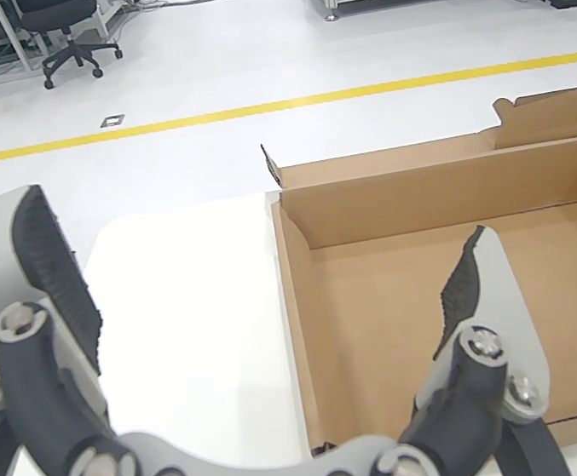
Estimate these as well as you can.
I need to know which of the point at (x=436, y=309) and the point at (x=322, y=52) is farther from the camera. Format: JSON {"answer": "point at (x=322, y=52)"}
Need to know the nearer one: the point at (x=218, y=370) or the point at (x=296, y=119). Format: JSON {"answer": "point at (x=218, y=370)"}
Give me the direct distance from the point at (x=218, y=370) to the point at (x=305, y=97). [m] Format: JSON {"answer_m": 1.96}
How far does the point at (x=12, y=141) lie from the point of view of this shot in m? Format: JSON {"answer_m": 2.21}
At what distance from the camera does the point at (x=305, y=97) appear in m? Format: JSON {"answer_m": 2.10}
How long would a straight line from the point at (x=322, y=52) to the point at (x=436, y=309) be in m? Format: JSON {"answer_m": 2.41}
